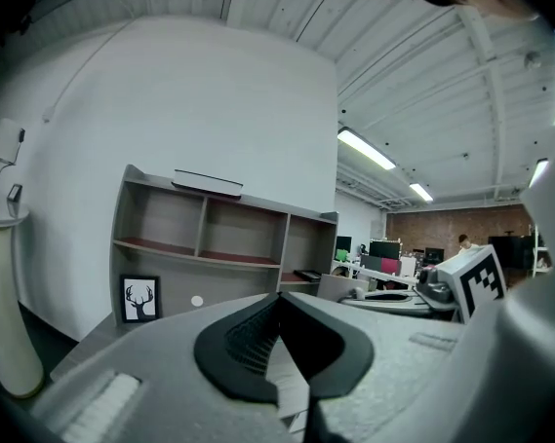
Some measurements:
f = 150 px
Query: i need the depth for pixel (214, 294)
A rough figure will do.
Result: 57 cm
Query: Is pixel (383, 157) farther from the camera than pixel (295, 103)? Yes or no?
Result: Yes
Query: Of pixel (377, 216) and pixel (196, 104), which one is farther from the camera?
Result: Pixel (377, 216)
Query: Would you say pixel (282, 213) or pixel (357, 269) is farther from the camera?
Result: Pixel (357, 269)
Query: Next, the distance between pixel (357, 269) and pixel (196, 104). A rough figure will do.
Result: 301 cm
